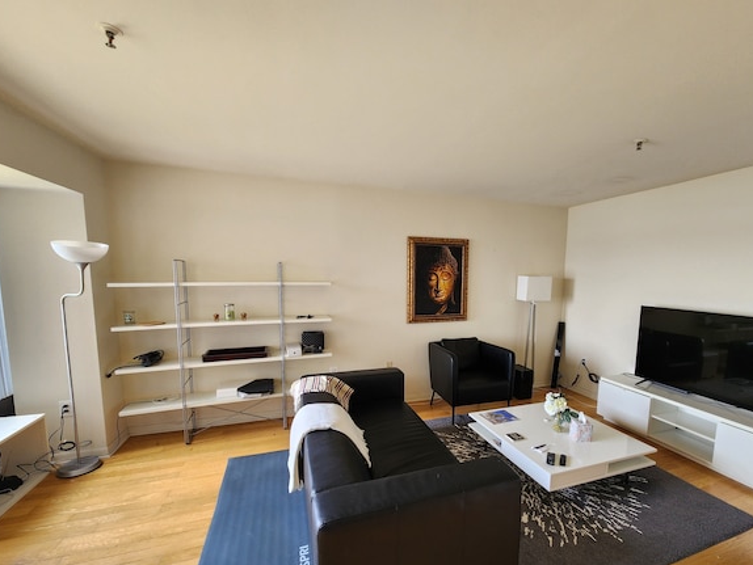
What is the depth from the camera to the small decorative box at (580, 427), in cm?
243.9
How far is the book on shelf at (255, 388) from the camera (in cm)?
315.0
